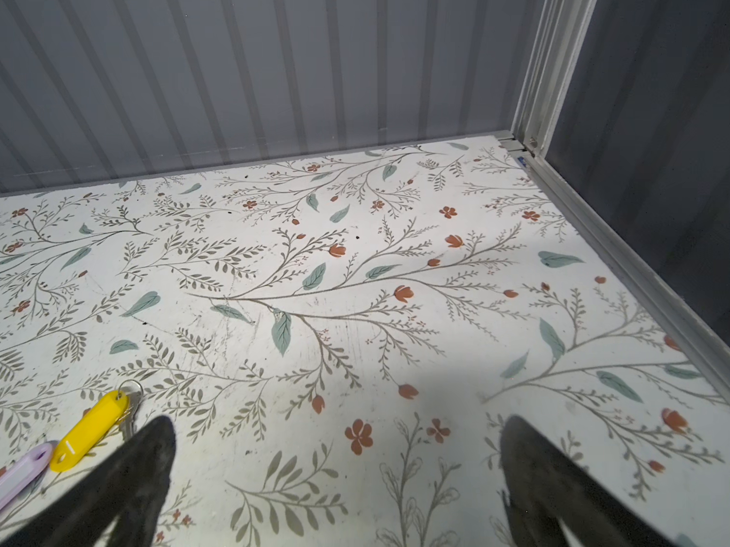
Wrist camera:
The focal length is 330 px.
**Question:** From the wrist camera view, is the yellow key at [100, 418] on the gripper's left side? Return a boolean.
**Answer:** True

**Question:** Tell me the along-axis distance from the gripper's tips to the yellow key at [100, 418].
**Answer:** The yellow key at [100, 418]: 78 millimetres.

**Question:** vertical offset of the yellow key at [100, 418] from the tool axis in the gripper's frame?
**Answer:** The gripper should go 94 millimetres down.

